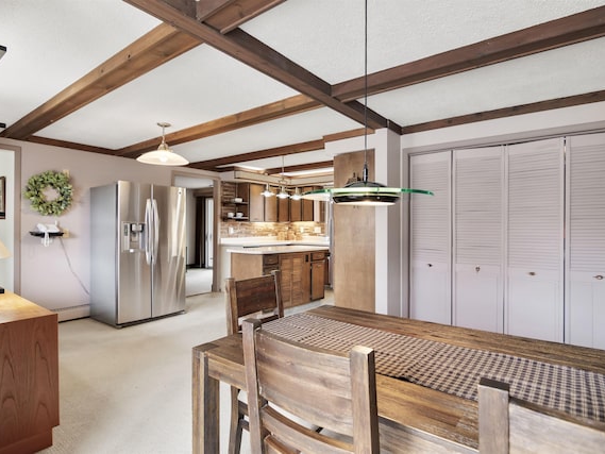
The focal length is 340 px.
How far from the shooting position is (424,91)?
2.77m

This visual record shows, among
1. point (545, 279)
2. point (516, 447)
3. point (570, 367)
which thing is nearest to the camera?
point (516, 447)

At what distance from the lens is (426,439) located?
94cm

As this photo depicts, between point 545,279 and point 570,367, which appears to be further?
point 545,279

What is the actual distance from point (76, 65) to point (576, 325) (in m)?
4.42

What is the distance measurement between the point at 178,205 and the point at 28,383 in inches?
118

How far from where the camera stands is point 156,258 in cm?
448

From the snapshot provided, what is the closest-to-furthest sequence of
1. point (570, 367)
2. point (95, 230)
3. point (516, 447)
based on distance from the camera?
1. point (516, 447)
2. point (570, 367)
3. point (95, 230)

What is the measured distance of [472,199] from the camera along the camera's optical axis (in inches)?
136

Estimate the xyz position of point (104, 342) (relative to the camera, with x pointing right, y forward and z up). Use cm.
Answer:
(-209, 367, -123)

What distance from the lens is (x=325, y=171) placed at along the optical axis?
680cm

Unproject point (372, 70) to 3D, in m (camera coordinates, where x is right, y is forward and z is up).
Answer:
(0.50, 2.40, 1.10)

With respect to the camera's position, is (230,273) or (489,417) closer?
(489,417)

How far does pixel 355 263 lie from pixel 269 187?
11.5 feet

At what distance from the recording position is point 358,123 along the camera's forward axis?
11.5 ft

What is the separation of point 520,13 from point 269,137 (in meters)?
2.95

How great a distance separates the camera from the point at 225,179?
6328mm

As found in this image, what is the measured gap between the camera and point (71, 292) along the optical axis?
14.9 ft

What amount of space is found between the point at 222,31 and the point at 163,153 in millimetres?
1768

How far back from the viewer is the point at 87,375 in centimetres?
289

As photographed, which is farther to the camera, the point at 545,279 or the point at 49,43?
the point at 545,279

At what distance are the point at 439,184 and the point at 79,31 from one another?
329 centimetres

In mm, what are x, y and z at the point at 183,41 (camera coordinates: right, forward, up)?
(-662, 1919, 1031)
